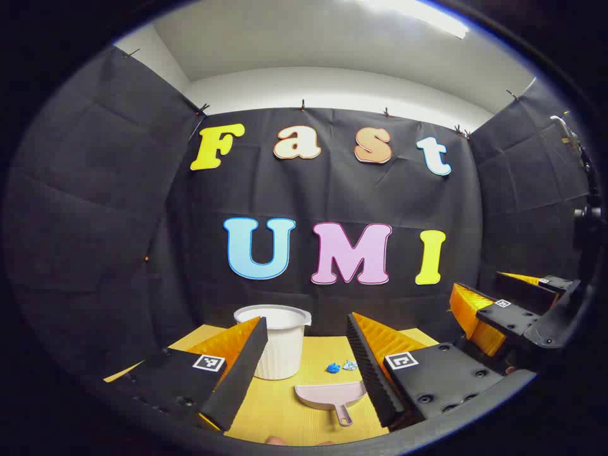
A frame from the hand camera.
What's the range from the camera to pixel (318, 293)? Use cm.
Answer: about 81.4 cm
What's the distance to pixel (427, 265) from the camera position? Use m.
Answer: about 0.824 m
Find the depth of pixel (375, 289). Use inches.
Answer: about 31.8 in
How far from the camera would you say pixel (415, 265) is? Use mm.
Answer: about 819 mm
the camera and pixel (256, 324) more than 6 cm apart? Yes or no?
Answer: yes
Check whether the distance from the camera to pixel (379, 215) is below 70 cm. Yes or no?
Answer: no
